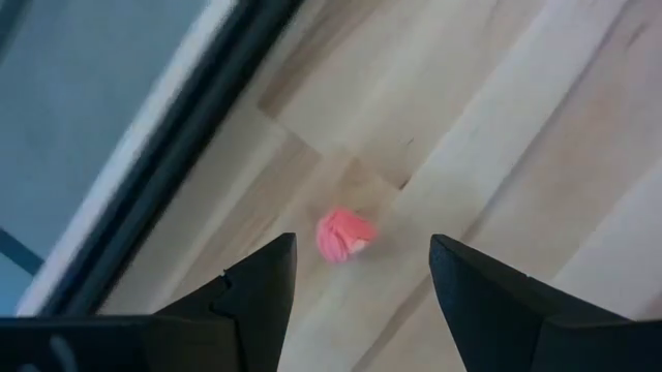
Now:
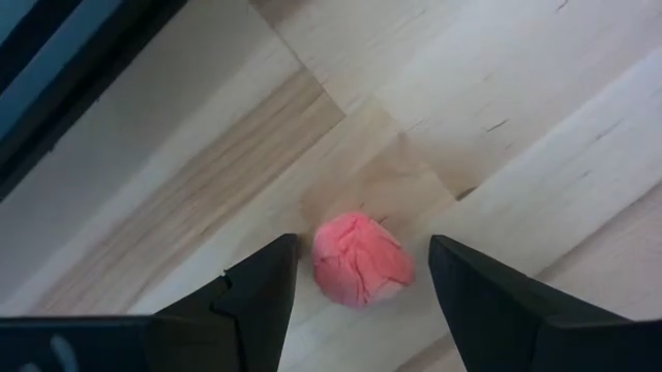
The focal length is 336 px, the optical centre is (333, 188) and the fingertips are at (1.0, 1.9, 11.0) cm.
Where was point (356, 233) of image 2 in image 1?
[337, 218]
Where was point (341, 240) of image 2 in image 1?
[329, 224]
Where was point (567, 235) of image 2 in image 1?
[477, 197]
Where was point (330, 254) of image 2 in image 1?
[325, 234]
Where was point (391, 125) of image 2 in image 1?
[348, 155]
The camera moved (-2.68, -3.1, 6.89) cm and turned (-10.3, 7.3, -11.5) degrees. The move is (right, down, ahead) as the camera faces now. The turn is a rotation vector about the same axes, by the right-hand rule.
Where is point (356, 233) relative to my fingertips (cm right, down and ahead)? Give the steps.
In image 1: (337, 218)
Lens distortion: small
Corrected for the turn = (337, 218) rotated by (10.3, -7.3, 11.5) degrees = (294, 154)
Parallax in y = 154 - 233 = -79 px
Pixels from centre = 154 - 188 = -34 px
Depth = (focal length · move down - pixels from centre · move ahead) / parallax = (336 · (-3.1) - (-34) · 6.89) / (-79) = (-1041.6 - (-234.26)) / (-79) = -807.34 / (-79) = 10.2 cm
Right of the camera = (x - centre x) · depth / focal length = (356 - 333) · 10.2 / 336 = 0.7 cm
Down from the camera = (y - centre y) · depth / focal length = (233 - 188) · 10.2 / 336 = 1.4 cm
From the fingertips = (right, down, depth) - fingertips = (0.7, 1.4, 10.2) - (1.0, 1.9, 11.0) = (-0.3, -0.5, -0.8) cm
Would closing now pinch that exact spot? yes
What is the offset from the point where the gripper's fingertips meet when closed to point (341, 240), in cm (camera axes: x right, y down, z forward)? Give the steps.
In image 1: (329, 224)
Lens distortion: small
Corrected for the turn = (329, 224) rotated by (10.3, -7.3, 11.5) degrees = (285, 158)
Parallax in y = 158 - 240 = -82 px
Pixels from centre = 158 - 188 = -30 px
Depth = (focal length · move down - pixels from centre · move ahead) / parallax = (336 · (-3.1) - (-30) · 6.89) / (-82) = (-1041.6 - (-206.7)) / (-82) = -834.9 / (-82) = 10.2 cm
Right of the camera = (x - centre x) · depth / focal length = (341 - 333) · 10.2 / 336 = 0.2 cm
Down from the camera = (y - centre y) · depth / focal length = (240 - 188) · 10.2 / 336 = 1.6 cm
From the fingertips = (right, down, depth) - fingertips = (0.2, 1.6, 10.2) - (1.0, 1.9, 11.0) = (-0.8, -0.3, -0.8) cm
Would closing now pinch that exact spot? yes
